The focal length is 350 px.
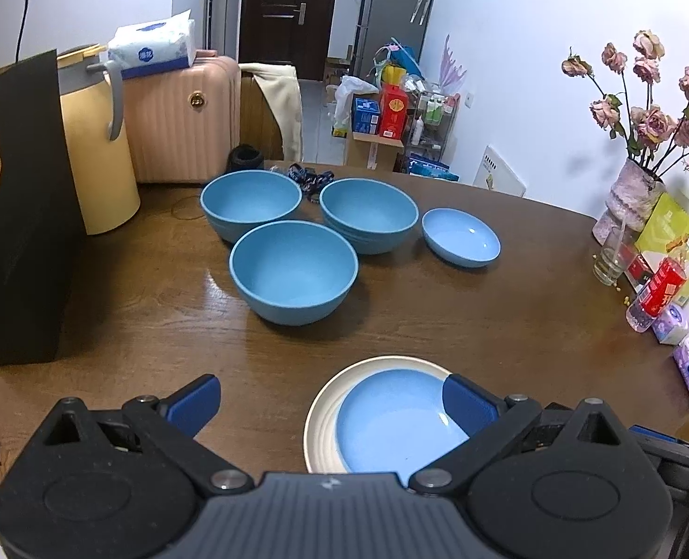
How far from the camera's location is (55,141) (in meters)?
0.33

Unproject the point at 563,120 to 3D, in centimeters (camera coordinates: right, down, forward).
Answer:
(81.5, -59.6, 101.2)

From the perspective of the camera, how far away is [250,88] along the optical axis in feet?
2.45

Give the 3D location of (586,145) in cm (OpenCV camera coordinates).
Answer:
(81.8, -46.0, 91.0)

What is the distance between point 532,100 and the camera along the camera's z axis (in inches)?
47.05

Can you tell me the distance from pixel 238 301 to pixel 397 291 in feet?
0.73

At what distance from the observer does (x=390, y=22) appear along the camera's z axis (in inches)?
95.42

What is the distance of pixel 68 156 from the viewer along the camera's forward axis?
38.0 centimetres

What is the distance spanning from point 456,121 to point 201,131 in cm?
186.6

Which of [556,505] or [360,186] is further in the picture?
[360,186]

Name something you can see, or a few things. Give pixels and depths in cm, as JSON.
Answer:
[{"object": "pink suitcase", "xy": [180, 121], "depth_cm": 52.3}, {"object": "cream plate", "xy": [322, 424], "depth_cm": 33.1}, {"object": "shallow blue plate", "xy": [390, 424], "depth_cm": 34.7}]

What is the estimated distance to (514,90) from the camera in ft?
4.32

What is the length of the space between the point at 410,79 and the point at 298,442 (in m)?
2.25

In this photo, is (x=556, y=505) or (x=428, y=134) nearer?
(x=556, y=505)

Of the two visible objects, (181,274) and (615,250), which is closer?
(181,274)

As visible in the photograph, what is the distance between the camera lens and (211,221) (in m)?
0.46

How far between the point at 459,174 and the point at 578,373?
172.5cm

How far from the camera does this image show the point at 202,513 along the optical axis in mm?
45
